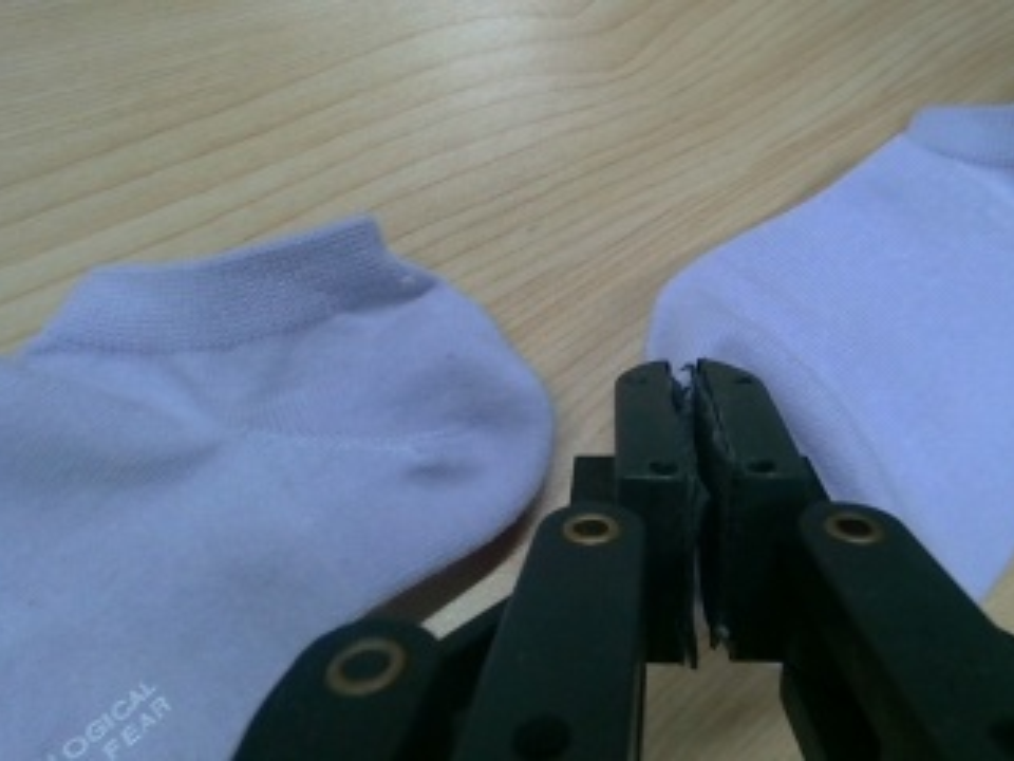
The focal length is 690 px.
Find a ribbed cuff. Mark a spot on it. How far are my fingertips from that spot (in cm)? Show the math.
Where the fingertips would meet: at (674, 420), depth ~ 11.2 cm
Ribbed cuff: at (236, 296), depth ~ 12.6 cm
Ahead = object depth - fingertip depth = 12.6 - 11.2 = 1.4 cm
Right of the fingertips ~ -7.9 cm
Down from the fingertips ~ -2.2 cm
Straight-line distance = sqrt(ahead**2 + right**2 + down**2) = sqrt(1.4**2 + (-7.9)**2 + (-2.2)**2) = 8.3 cm
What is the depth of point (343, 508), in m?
0.10
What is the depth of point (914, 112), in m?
0.20
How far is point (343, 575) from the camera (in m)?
0.10
